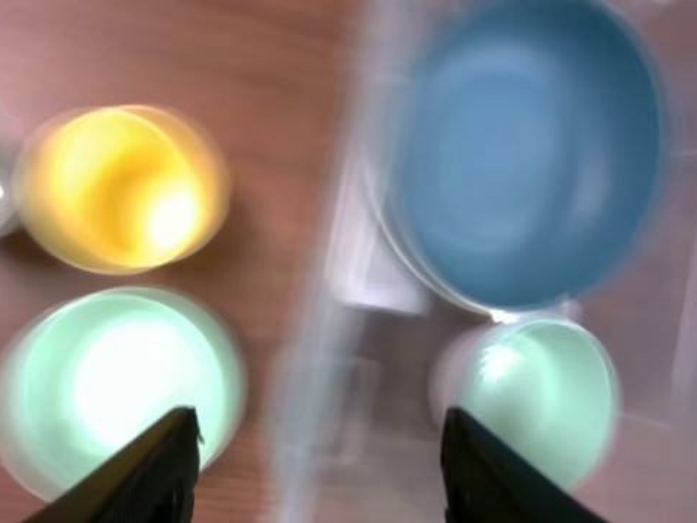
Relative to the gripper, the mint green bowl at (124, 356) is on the left.
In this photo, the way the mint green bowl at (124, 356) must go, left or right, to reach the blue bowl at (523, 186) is right.
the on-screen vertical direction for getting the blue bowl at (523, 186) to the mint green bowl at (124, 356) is down
